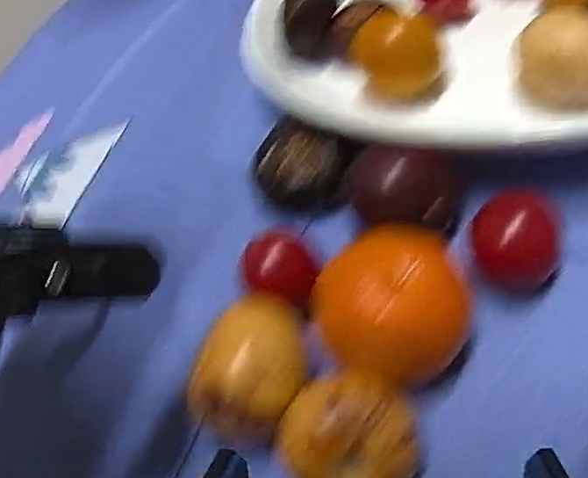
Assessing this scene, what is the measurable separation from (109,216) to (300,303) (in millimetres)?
148

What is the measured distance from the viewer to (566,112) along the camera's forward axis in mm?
192

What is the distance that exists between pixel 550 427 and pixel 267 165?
14.6 cm

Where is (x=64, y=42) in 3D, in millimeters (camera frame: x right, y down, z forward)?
(-232, -200, 480)

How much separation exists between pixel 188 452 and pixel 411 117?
6.35 inches

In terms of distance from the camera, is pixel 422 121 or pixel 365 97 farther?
pixel 365 97

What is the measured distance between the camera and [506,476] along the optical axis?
0.457 feet

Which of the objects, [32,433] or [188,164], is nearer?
[32,433]

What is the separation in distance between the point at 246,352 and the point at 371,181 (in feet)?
0.228

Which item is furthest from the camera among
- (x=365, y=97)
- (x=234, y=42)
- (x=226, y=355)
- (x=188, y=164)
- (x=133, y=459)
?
(x=234, y=42)

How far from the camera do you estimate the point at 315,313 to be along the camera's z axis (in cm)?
16.3

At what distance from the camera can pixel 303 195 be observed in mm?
212

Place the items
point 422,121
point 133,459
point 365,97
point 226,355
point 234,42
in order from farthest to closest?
point 234,42, point 365,97, point 422,121, point 133,459, point 226,355

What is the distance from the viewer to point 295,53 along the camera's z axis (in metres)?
0.254

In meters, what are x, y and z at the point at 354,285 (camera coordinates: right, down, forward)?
(0.017, 0.013, 0.152)

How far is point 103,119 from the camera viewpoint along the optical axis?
0.349 metres

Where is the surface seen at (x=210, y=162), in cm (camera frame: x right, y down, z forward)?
(-4.3, -3.9, 27.0)

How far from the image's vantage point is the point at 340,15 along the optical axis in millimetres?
247

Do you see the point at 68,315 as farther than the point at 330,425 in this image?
Yes

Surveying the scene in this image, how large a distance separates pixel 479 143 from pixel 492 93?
6.2 centimetres

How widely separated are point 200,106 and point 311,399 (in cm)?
20.9

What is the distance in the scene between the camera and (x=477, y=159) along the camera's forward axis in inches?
8.15

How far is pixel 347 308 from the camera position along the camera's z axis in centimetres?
15.2
